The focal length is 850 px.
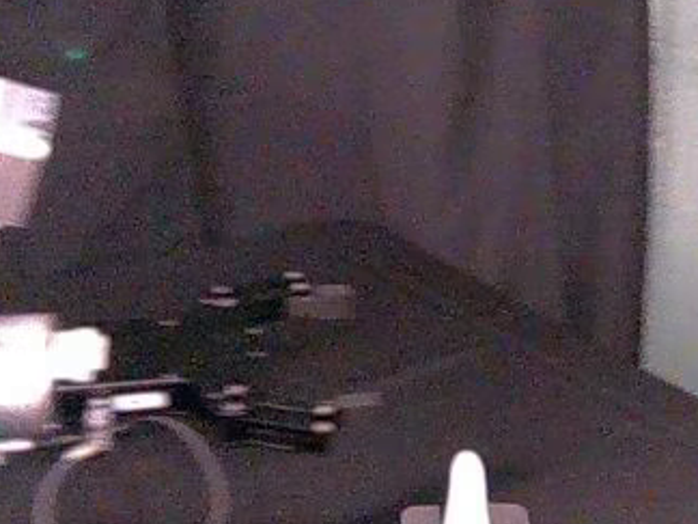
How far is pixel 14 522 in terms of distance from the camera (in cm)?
50.9

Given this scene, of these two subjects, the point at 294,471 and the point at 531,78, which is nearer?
the point at 294,471

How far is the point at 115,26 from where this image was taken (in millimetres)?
786

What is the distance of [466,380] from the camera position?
2.001 ft

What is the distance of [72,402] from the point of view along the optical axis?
0.400 metres

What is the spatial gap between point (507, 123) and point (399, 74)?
0.132 m

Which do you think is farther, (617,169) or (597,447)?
(617,169)

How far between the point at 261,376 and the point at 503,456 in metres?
0.203

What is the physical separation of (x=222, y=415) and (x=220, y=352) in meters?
0.037

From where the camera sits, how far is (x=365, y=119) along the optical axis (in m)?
0.908

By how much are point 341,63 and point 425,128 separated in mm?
117

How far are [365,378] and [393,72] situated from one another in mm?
387

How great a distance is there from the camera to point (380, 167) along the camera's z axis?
936mm

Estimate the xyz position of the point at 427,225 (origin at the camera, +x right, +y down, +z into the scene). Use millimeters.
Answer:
(90, -42, 956)

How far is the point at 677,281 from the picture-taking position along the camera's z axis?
936 millimetres

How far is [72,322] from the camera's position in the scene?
0.771 metres

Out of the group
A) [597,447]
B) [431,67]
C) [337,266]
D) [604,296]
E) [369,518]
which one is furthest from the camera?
[604,296]

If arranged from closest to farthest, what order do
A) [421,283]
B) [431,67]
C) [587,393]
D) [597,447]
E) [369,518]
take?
[369,518], [597,447], [587,393], [421,283], [431,67]

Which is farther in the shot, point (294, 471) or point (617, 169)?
point (617, 169)

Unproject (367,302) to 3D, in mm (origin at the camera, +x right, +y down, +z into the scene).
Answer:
(17, 35, 748)

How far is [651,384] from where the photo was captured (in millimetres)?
578

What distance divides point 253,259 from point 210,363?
45.6cm

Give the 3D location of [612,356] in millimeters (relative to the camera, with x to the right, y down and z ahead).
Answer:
(196, 70, 621)
